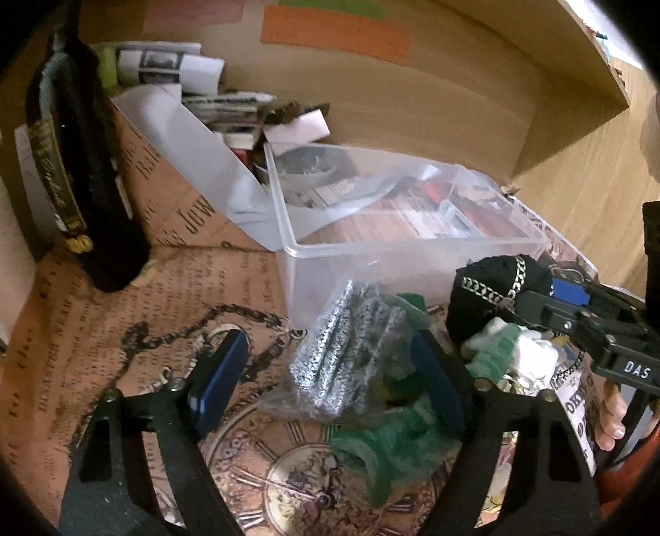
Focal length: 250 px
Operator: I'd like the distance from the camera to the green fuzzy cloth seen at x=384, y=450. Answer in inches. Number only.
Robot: 3.2
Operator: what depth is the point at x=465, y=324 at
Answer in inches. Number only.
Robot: 5.6
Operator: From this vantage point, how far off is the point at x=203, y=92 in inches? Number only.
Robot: 6.8
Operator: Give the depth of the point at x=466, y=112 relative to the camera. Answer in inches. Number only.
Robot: 13.0
